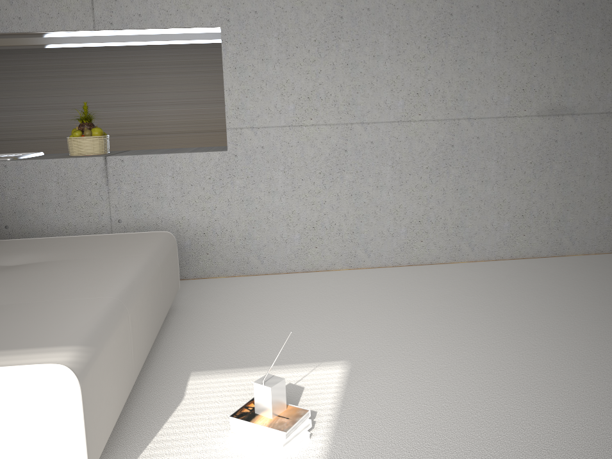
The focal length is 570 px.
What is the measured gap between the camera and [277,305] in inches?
153

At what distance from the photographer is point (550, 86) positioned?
453 cm

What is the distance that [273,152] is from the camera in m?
4.45

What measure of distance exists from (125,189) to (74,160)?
1.45ft

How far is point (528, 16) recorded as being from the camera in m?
4.41

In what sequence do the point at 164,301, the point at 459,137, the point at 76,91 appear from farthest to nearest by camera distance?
1. the point at 76,91
2. the point at 459,137
3. the point at 164,301

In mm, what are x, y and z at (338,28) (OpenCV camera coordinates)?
(255, -1563, 4308)

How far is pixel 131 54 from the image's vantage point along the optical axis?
318 inches

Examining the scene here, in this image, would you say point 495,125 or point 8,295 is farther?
point 495,125

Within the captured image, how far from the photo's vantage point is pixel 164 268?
11.1 ft

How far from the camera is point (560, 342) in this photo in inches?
122

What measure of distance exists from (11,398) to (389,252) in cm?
332

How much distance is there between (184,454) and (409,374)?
3.72ft

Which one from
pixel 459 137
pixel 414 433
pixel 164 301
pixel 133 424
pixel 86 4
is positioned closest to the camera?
pixel 414 433

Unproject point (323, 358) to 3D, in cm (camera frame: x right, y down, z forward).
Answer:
(9, 67, 302)

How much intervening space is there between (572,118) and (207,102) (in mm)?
5285

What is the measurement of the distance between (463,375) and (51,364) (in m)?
1.84

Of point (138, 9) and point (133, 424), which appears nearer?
point (133, 424)

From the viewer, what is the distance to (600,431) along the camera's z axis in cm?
226

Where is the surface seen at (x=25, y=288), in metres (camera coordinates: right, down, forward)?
(-1.30, 0.27, 2.65)

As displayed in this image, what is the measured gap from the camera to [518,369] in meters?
2.80

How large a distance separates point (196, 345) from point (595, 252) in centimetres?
349

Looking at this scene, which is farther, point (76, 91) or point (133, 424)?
point (76, 91)
